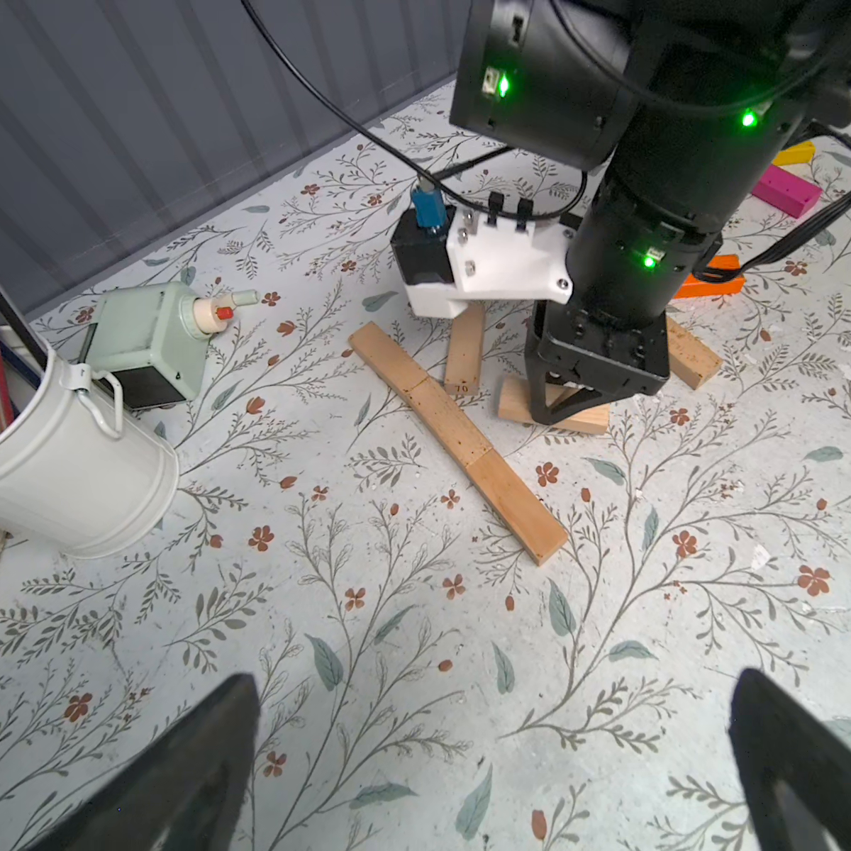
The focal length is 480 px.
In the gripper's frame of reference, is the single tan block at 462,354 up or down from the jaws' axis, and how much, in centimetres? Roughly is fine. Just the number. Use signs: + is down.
3
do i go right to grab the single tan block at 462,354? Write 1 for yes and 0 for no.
0
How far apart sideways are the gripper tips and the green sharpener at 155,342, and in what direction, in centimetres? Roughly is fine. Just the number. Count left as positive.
24
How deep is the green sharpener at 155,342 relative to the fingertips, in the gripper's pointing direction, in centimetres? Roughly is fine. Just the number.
27
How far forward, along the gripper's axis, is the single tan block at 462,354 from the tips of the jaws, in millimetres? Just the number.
286
